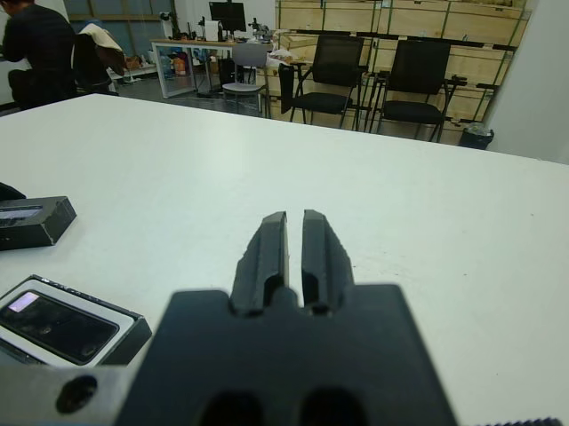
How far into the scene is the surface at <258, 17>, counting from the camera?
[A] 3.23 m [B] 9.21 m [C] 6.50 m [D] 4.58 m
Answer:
[A]
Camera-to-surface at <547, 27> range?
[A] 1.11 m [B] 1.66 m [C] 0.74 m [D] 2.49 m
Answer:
[B]
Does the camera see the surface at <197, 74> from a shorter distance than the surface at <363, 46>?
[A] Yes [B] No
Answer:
[B]
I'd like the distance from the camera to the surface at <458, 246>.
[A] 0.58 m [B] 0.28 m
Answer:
[B]
